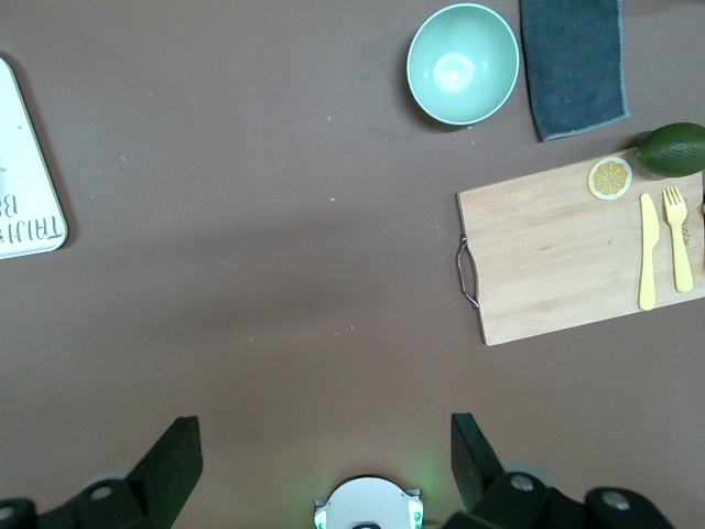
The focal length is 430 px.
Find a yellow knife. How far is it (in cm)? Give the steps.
Pixel: (650, 220)
Opposite edges: (648, 310), (650, 196)
Apparent span = √((650 − 648)² + (310 − 196)²) = 114 px
Actual span ≈ 16.8 cm
Depth = focal length × actual span ÷ apparent span = 430 × 16.8 ÷ 114 = 63.4 cm
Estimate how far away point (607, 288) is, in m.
0.622
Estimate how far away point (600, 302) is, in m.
0.627
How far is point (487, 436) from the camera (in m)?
0.698
